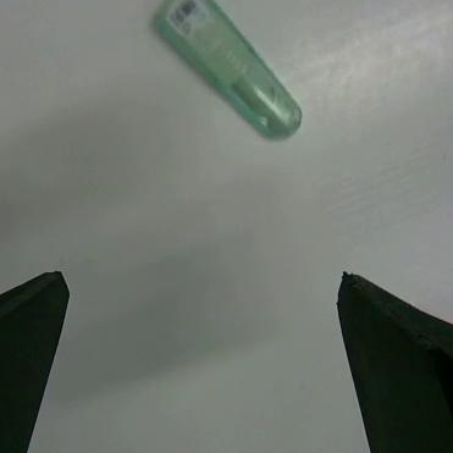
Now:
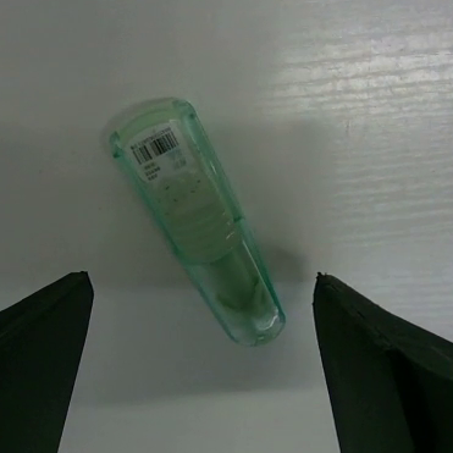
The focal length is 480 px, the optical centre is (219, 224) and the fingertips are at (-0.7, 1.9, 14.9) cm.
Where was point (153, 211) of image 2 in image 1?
[194, 56]
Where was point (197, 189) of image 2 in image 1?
[218, 32]
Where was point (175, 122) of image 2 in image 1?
out of view
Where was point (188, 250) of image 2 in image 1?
[223, 76]
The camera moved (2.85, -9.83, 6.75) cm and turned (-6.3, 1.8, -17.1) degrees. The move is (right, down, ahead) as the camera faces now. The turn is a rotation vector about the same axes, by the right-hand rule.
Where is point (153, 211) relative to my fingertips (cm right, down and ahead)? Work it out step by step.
In image 1: (194, 56)
Lens distortion: small
Corrected for the turn = (194, 56) rotated by (6.3, -1.8, 17.1) degrees = (239, -7)
Disparity in y = -7 - 211 = -218 px
Pixels from centre = -7 - 224 = -231 px
Depth = (focal length * move down - pixels from centre * move ahead) / disparity = (480 * (-9.83) - (-231) * 6.75) / (-218) = (-4718.4 - (-1559.25)) / (-218) = -3159.15 / (-218) = 14.5 cm
Right of the camera = (x - centre x) * depth / focal length = (153 - 219) * 14.5 / 480 = -2.0 cm
Down from the camera = (y - centre y) * depth / focal length = (211 - 224) * 14.5 / 480 = -0.4 cm
From the fingertips = (right, down, depth) - fingertips = (-2.0, -0.4, 14.5) - (-0.7, 1.9, 14.9) = (-1.3, -2.3, -0.4) cm
Between the fingers? maybe
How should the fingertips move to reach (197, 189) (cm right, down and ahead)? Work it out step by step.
In image 1: (218, 32)
Lens distortion: small
Corrected for the turn = (218, 32) rotated by (6.3, -1.8, 17.1) degrees = (270, -25)
Disparity in y = -25 - 189 = -214 px
Pixels from centre = -25 - 224 = -249 px
Depth = (focal length * move down - pixels from centre * move ahead) / disparity = (480 * (-9.83) - (-249) * 6.75) / (-214) = (-4718.4 - (-1680.75)) / (-214) = -3037.65 / (-214) = 14.2 cm
Right of the camera = (x - centre x) * depth / focal length = (197 - 219) * 14.2 / 480 = -0.7 cm
Down from the camera = (y - centre y) * depth / focal length = (189 - 224) * 14.2 / 480 = -1.0 cm
From the fingertips = (right, down, depth) - fingertips = (-0.7, -1.0, 14.2) - (-0.7, 1.9, 14.9) = (0.0, -2.9, -0.7) cm
Between the fingers? no
